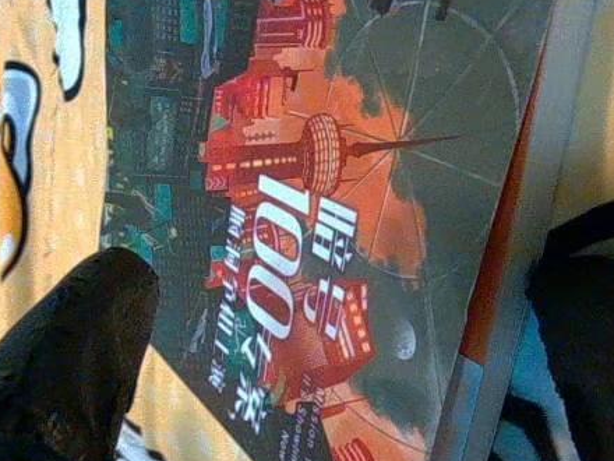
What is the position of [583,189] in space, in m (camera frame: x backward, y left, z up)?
(-0.097, -0.047, 0.007)

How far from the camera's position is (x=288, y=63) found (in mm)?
129

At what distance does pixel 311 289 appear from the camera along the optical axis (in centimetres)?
13.1

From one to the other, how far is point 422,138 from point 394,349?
41 millimetres

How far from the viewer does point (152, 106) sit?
0.630ft

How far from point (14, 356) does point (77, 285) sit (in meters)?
0.016

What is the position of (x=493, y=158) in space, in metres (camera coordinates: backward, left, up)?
(-0.090, -0.030, 0.011)

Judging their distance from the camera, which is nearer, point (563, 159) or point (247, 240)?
point (563, 159)

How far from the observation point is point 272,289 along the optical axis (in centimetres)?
14.5

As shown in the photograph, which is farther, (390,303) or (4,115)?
(4,115)

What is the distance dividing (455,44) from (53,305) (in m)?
0.073

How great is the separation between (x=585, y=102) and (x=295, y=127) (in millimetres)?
61

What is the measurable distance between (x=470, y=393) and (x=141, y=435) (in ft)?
0.637

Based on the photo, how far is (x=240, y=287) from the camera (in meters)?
0.159

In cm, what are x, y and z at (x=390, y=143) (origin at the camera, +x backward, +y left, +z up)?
(-10.6, -1.5, 1.6)

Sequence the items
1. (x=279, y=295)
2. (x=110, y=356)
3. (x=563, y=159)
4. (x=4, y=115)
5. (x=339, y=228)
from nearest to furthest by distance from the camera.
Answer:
(x=110, y=356)
(x=563, y=159)
(x=339, y=228)
(x=279, y=295)
(x=4, y=115)

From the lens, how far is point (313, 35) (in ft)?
0.394

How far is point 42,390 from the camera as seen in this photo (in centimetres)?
6.2

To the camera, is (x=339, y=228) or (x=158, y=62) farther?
(x=158, y=62)

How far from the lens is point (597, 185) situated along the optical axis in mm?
95

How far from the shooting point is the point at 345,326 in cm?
12.2

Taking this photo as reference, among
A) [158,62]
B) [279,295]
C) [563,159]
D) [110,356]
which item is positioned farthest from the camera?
[158,62]

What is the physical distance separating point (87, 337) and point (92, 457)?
0.015 meters
